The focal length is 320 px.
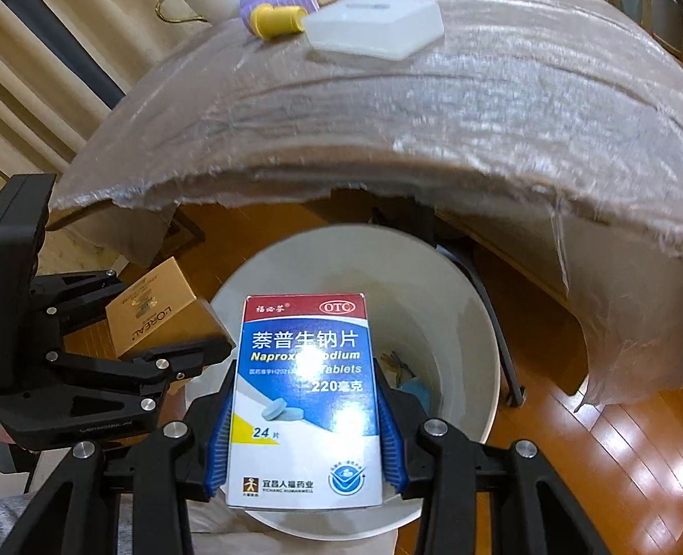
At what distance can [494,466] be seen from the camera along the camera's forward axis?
0.067 meters

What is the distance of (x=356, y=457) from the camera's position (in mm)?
80

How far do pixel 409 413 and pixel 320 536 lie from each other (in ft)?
0.584

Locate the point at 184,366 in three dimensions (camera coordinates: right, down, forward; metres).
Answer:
(-0.077, 0.044, 0.139)

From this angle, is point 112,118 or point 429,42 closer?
point 429,42

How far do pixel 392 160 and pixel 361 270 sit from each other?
0.212 meters

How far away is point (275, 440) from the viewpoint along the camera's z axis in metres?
0.083

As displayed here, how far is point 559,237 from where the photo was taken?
47.8 cm

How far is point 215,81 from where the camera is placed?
207 millimetres

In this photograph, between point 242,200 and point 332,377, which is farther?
point 242,200

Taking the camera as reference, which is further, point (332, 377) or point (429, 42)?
point (429, 42)

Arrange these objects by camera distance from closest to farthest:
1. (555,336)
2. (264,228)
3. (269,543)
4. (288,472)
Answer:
(288,472) → (269,543) → (555,336) → (264,228)

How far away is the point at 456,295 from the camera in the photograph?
241mm

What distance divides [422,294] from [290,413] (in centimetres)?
21.4

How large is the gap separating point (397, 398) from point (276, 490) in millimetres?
46

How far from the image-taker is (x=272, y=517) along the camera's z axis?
196mm

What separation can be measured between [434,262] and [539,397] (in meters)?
0.773

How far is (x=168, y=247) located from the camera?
4.766ft

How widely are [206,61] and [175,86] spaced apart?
0.042 meters

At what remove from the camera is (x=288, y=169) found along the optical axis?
0.422ft

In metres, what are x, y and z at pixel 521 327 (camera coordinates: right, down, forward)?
(0.543, 0.139, 0.829)

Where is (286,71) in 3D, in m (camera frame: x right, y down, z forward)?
(-0.031, -0.134, 0.172)

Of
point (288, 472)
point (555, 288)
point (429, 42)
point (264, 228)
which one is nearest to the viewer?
point (288, 472)
